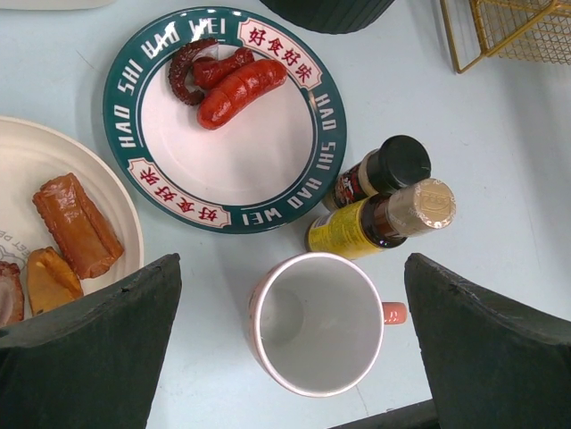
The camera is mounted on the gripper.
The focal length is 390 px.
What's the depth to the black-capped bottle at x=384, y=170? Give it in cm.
Approximately 25.5 cm.

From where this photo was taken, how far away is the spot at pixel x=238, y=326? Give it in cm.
Approximately 30.7 cm.

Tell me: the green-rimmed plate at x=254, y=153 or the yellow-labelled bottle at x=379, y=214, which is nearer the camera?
The yellow-labelled bottle is closer to the camera.

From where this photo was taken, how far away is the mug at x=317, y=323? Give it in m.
The camera is 0.291 m from the mug at x=317, y=323.

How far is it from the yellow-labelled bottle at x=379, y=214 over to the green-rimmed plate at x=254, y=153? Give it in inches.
The distance is about 5.7 in.

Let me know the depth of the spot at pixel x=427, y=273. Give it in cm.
Approximately 12.3 cm.

